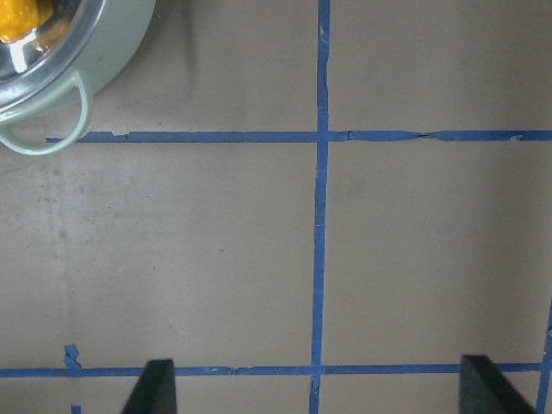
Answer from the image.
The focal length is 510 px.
Q1. Camera distance of the point at 412,102 in cm? Answer in JSON.
A1. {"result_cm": 45.1}

Q2. What's the depth to the point at 241,364 in cm? Answer in JSON.
A2. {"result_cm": 51.8}

Q3. What's the 3D distance the point at 73,229 to the point at 241,364 in cm? Answer in JSON.
A3. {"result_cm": 20.9}

Q4. Please identify which of the point at 169,12 and the point at 156,288 is nearest the camera. Answer in JSON.
A4. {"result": "point at 169,12"}

Q5. How far is the point at 201,283 from where the picture was taken in cm? Answer in JSON.
A5. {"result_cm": 49.5}

